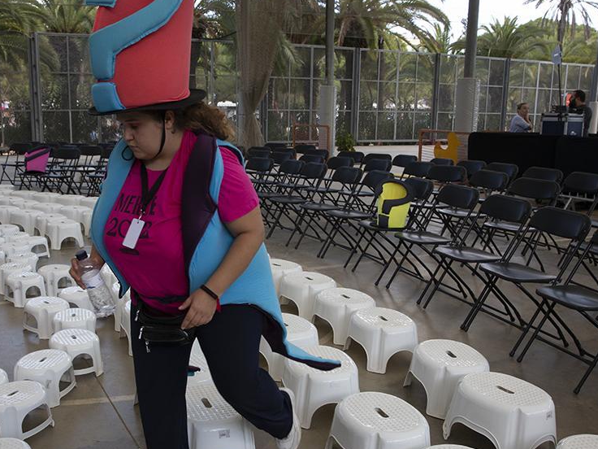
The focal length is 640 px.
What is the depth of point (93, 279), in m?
2.70
